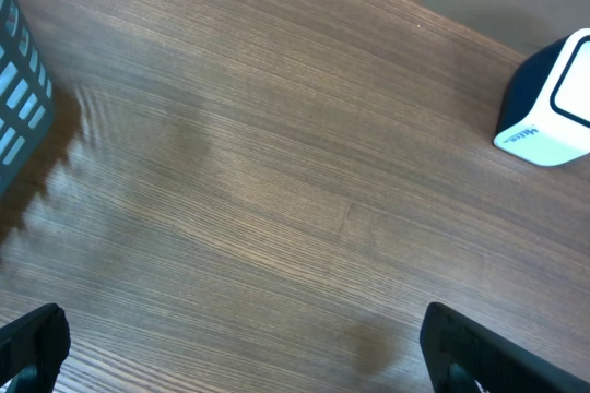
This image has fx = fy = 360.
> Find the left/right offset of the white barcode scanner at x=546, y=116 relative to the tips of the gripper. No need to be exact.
About 32 centimetres to the right, I think.
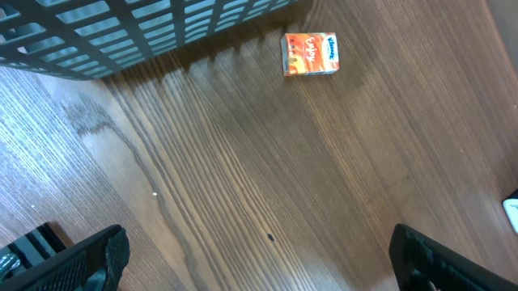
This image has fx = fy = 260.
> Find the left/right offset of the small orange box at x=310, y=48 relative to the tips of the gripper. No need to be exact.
About 7 centimetres to the right, I think.
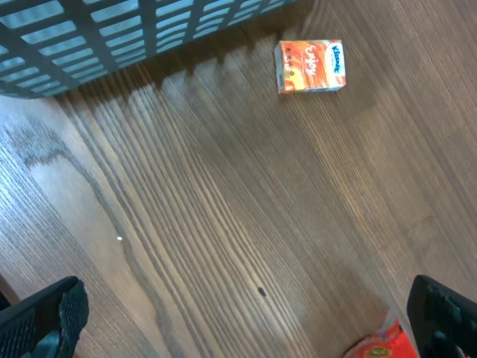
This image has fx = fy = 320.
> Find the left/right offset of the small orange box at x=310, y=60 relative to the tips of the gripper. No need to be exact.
About 7 centimetres to the right, I think.
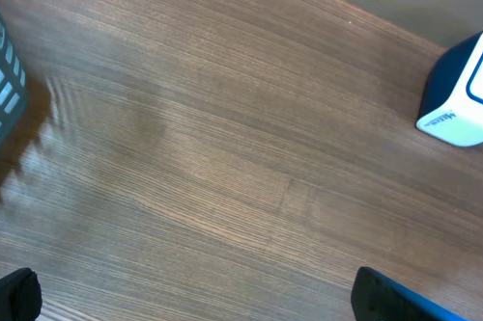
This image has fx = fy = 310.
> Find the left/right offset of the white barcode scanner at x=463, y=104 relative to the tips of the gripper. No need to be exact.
About 32 centimetres to the right, I think.
